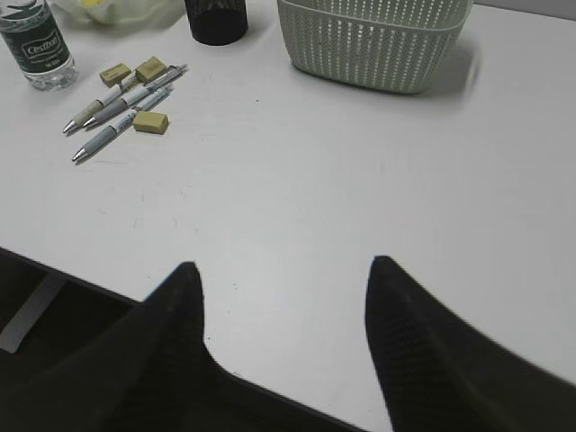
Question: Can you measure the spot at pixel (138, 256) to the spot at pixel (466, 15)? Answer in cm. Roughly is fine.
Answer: The vector from the spot at pixel (138, 256) to the spot at pixel (466, 15) has a length of 40 cm.

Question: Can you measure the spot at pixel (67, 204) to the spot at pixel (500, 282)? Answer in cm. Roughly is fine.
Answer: The vector from the spot at pixel (67, 204) to the spot at pixel (500, 282) has a length of 40 cm.

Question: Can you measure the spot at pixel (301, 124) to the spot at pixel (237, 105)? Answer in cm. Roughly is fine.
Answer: The vector from the spot at pixel (301, 124) to the spot at pixel (237, 105) has a length of 8 cm.

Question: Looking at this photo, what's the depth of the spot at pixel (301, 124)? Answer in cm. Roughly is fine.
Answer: Measured from the camera, the spot at pixel (301, 124) is 49 cm away.

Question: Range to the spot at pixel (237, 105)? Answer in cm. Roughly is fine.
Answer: The distance from the camera to the spot at pixel (237, 105) is 51 cm.

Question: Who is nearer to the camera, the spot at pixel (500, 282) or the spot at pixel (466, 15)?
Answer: Measured from the camera, the closer of the spot at pixel (500, 282) and the spot at pixel (466, 15) is the spot at pixel (500, 282).

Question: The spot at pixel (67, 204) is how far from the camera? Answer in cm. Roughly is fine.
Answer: The camera is separated from the spot at pixel (67, 204) by 44 cm.

